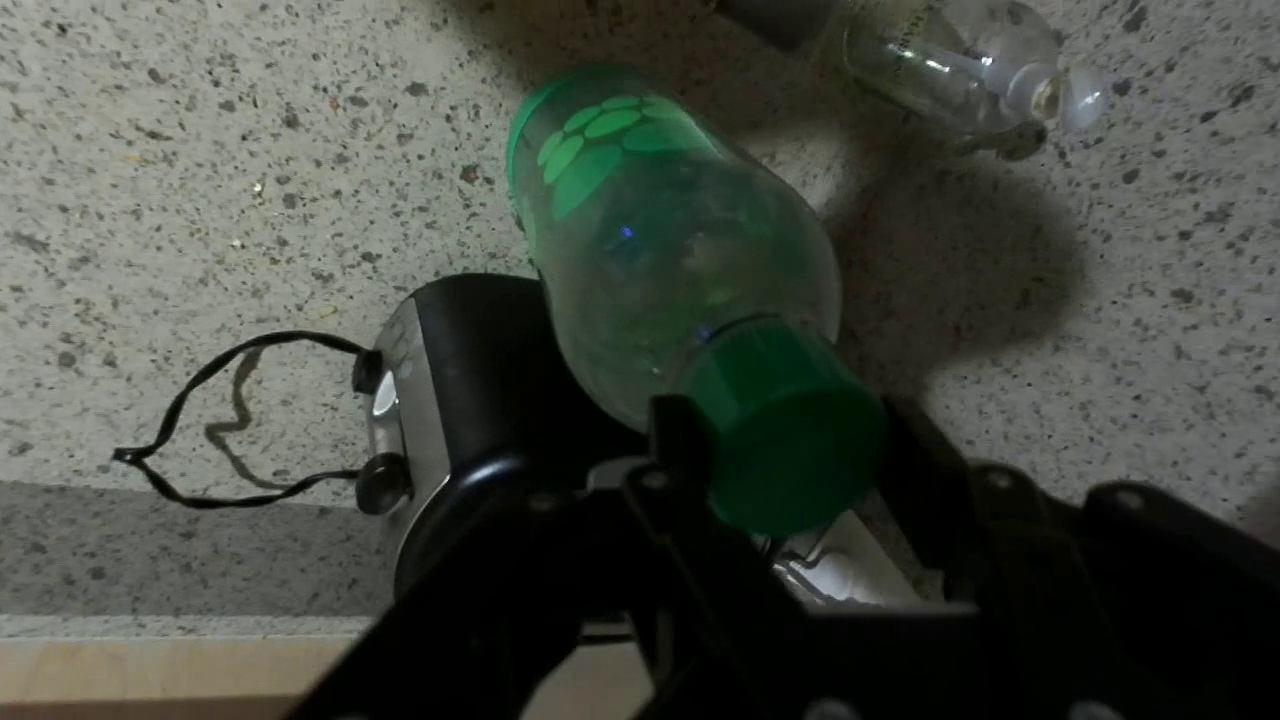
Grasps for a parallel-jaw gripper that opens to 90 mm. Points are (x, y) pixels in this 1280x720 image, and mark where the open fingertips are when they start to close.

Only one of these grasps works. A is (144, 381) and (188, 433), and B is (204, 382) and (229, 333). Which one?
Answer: A

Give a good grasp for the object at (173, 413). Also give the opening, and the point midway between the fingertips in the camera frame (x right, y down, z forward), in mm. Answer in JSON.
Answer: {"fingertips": [[165, 380], [190, 428]], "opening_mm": 36, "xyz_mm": [-268, 25, 421]}

